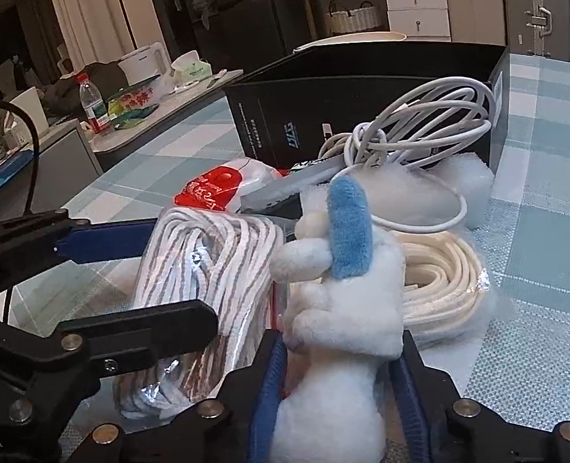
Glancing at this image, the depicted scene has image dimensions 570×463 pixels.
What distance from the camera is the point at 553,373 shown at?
97 mm

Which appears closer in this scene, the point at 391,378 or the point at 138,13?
the point at 391,378

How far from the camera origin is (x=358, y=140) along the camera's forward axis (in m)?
0.164

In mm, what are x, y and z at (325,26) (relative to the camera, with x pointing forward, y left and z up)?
(2155, -229, 1398)

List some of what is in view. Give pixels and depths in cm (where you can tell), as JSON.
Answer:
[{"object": "white plush toy", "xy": [342, 316], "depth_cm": 9.6}, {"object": "black open box", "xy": [366, 94], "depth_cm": 18.1}, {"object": "bagged cream rope", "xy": [442, 275]}]

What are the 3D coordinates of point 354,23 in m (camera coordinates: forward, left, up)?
(1.826, -0.364, 1.224)

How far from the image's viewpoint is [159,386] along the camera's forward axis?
0.113 metres

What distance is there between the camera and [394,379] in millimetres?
95

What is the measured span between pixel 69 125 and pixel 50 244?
71.7cm

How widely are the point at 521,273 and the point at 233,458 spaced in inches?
5.63

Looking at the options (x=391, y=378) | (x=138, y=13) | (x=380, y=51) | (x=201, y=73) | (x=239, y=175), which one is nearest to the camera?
(x=391, y=378)

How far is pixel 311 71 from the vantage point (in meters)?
0.301

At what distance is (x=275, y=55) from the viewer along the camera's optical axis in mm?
2247

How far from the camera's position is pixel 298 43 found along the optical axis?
7.288 ft

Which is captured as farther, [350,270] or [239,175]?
[239,175]

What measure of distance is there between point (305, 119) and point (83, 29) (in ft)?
12.491

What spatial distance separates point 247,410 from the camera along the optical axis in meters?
0.079

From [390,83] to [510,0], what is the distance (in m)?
1.813
